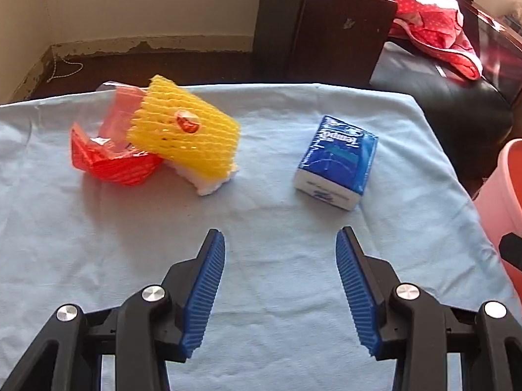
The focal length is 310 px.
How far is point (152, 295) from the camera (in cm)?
7.3
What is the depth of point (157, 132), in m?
0.183
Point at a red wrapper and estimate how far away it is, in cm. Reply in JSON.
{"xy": [112, 161], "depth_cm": 18.2}
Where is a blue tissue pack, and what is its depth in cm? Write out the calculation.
Pixel: (337, 162)
Endpoints: (307, 150), (368, 176)
Apparent span = √((368 - 307)² + (176 - 150)²) = 66 px
Actual span ≈ 5.2 cm
Distance from the camera = focal length × actual span / apparent span = 310 × 5.2 / 66 = 24.4 cm
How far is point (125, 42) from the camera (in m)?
1.142
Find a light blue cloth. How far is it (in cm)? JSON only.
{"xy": [137, 268], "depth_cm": 17.3}
